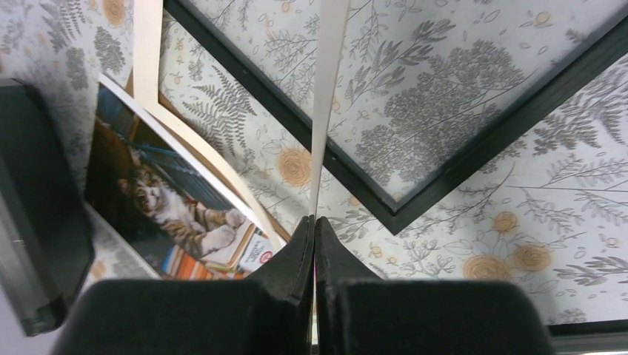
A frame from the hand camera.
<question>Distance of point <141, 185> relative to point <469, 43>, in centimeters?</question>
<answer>About 48.4 centimeters, straight-line.</answer>
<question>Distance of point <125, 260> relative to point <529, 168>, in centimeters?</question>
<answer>About 67.0 centimeters, straight-line.</answer>
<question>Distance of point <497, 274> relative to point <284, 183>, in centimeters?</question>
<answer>About 23.6 centimeters, straight-line.</answer>
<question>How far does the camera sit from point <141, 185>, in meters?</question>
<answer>0.502 meters or so.</answer>
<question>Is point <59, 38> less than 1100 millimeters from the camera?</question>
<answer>yes</answer>
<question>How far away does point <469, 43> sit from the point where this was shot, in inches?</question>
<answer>Estimated at 9.7 inches.</answer>
